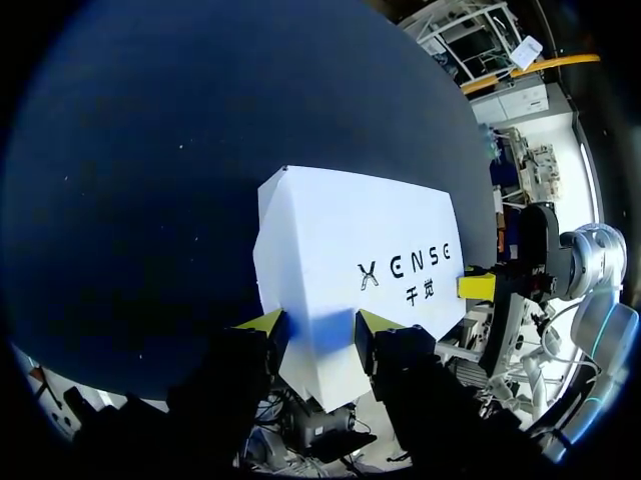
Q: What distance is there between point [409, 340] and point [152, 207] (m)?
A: 0.151 metres
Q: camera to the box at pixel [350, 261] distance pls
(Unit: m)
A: 0.107 metres
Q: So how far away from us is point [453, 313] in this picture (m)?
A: 0.172 metres
